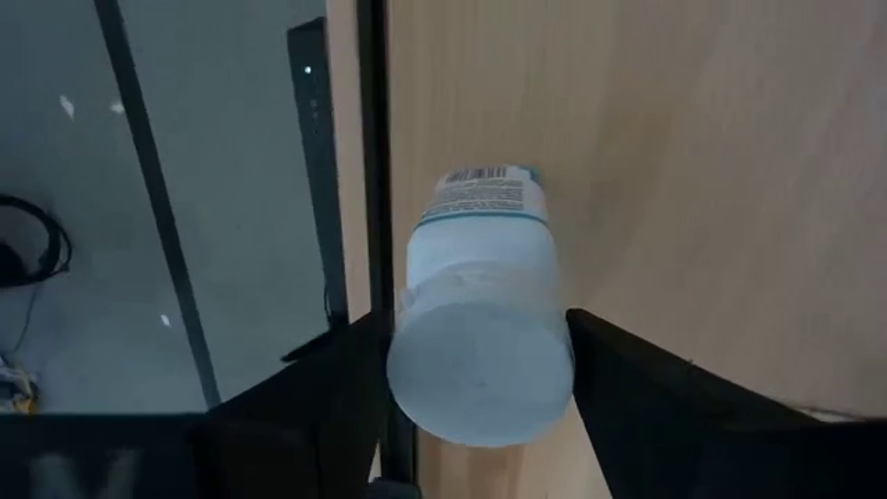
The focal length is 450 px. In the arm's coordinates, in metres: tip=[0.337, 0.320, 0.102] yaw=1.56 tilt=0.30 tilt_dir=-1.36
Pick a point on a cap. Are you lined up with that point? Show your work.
Cap: at (417, 300)
Going straight down, the gripper lands at: (487, 331)
Offset right in the picture ≈ -0.011 m
Offset up in the picture ≈ 0.016 m
Picture right, in the arm's axes = (cos(yaw), sin(yaw)) = (cos(1.56), sin(1.56)) = (0.011, 1.000)
Picture up, in the arm's axes = (-sin(yaw), cos(yaw)) = (-1.000, 0.011)
Move = offset right · picture right + offset up · picture up = -0.011 · (0.011, 1.000) + 0.016 · (-1.000, 0.011) = (-0.016, -0.011) m
Target = tip + move = (0.337, 0.320) + (-0.016, -0.011) = (0.321, 0.309) m
Length of the move = √((-0.016)² + (-0.011)²) = 0.019 m
Lined up (within 0.02 m)? 0.019 < 0.02, so yes
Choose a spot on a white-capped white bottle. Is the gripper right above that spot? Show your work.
White-capped white bottle: at (480, 333)
Going straight down, the gripper lands at: (487, 331)
Offset right in the picture ≈ 0.002 m
Offset up in the picture ≈ 0.012 m
Picture right, in the arm's axes = (cos(yaw), sin(yaw)) = (cos(1.56), sin(1.56)) = (0.011, 1.000)
Picture up, in the arm's axes = (-sin(yaw), cos(yaw)) = (-1.000, 0.011)
Move = offset right · picture right + offset up · picture up = 0.002 · (0.011, 1.000) + 0.012 · (-1.000, 0.011) = (-0.012, 0.002) m
Target = tip + move = (0.337, 0.320) + (-0.012, 0.002) = (0.325, 0.322) m
Length of the move = √((-0.012)² + 0.002²) = 0.012 m
Lined up (within 0.02 m)? 0.012 < 0.02, so yes
